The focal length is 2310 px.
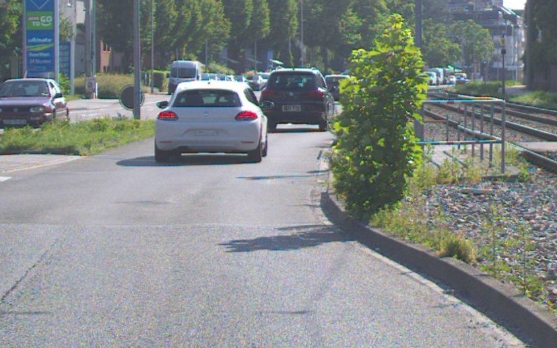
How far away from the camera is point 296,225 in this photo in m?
23.5

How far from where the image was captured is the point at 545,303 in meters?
14.1

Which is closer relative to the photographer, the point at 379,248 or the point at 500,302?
the point at 500,302

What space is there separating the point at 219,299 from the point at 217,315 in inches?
36.5

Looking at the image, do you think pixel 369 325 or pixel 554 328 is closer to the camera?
pixel 554 328

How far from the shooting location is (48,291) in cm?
1614

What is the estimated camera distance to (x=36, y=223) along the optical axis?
2333cm

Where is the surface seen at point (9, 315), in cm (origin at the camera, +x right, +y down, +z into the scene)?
(-169, 88, 1462)

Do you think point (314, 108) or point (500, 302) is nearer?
point (500, 302)

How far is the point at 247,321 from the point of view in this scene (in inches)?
561

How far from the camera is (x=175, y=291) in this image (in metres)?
16.2

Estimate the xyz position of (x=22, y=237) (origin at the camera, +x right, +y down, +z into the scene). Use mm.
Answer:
(-2323, 577, 21055)

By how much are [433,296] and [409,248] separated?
9.76ft

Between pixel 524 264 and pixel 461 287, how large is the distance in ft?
4.02

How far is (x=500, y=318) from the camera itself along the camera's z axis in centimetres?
1440

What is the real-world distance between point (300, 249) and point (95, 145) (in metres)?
22.3

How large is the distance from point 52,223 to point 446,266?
7.18 meters

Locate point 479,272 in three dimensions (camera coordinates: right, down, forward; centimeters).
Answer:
(139, 68, 1600)

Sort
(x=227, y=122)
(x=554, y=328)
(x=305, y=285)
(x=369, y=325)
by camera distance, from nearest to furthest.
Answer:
(x=554, y=328)
(x=369, y=325)
(x=305, y=285)
(x=227, y=122)

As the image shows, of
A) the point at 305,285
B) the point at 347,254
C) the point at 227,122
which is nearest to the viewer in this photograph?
the point at 305,285

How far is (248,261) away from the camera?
18517 millimetres

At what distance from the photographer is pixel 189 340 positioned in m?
13.3

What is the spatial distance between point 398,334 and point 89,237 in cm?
801
